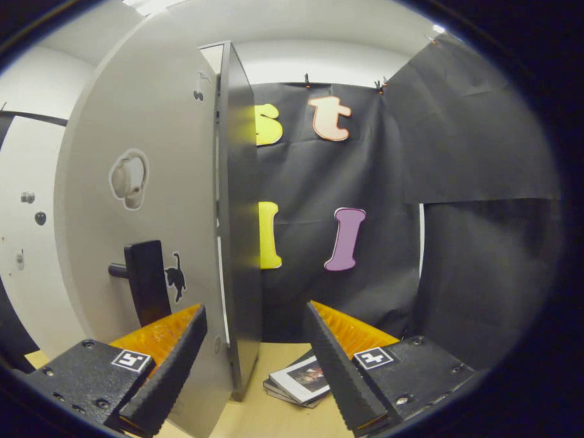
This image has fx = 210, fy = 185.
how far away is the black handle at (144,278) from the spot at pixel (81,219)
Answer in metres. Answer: approx. 0.059 m
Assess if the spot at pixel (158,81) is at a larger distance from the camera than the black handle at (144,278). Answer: yes
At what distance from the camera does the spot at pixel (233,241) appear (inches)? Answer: approx. 12.7 in
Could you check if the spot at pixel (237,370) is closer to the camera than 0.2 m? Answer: no
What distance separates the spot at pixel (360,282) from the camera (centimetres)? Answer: approx. 84.6 cm
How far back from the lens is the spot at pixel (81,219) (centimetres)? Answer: approx. 7.6 cm
